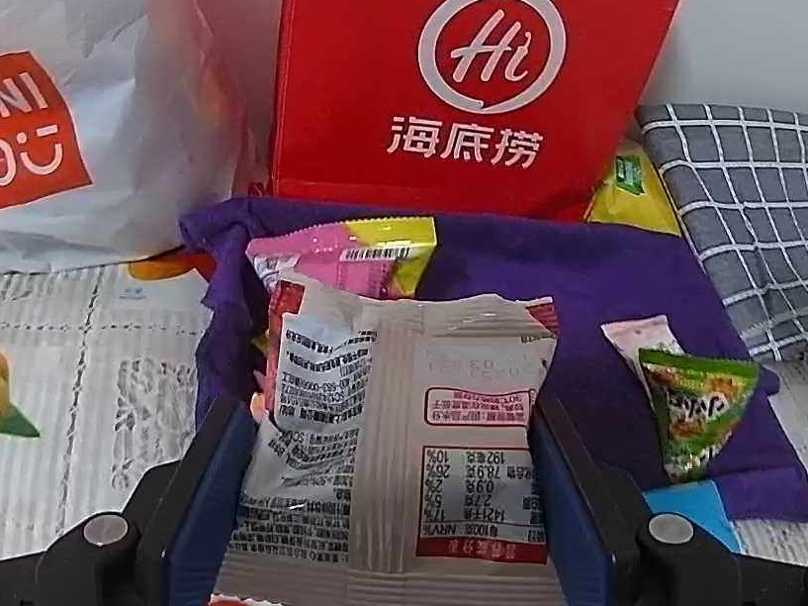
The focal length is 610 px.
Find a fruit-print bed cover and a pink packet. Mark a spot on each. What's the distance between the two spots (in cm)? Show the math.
Fruit-print bed cover: at (2, 460), depth ≈ 25.0 cm
Pink packet: at (338, 257), depth ≈ 30.2 cm
Gap in the image plane ≈ 19.8 cm
Depth gap = 30.2 - 25.0 = 5.2 cm
Total distance = sqrt(gap in the image plane^2 + depth gap^2) = sqrt(19.8^2 + 5.2^2) = 20.5 cm
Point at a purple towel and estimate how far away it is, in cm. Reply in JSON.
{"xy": [536, 282], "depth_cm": 40.8}
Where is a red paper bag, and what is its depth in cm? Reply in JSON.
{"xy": [477, 35], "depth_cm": 31.0}
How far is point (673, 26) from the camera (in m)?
0.445
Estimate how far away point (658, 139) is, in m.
0.452
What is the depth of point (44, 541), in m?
0.228
